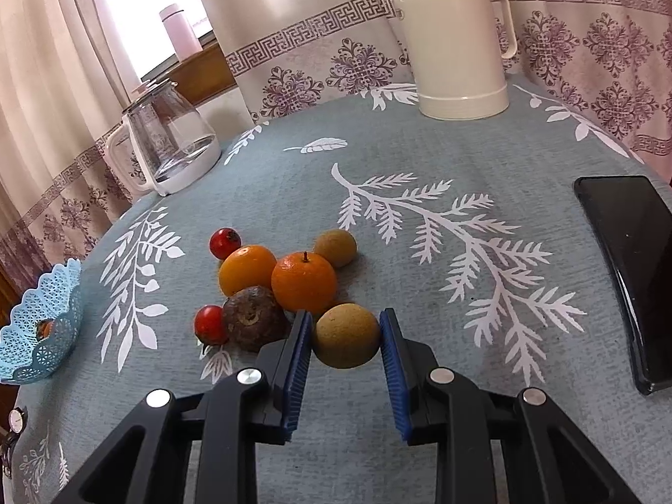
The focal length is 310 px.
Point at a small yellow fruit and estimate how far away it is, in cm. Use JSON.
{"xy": [346, 332], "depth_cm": 11.0}
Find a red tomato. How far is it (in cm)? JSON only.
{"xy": [224, 242], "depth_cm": 25.8}
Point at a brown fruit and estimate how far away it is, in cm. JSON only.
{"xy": [255, 321], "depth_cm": 17.5}
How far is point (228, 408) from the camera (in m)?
0.061
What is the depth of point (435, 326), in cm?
15.5
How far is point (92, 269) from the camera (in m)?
0.367
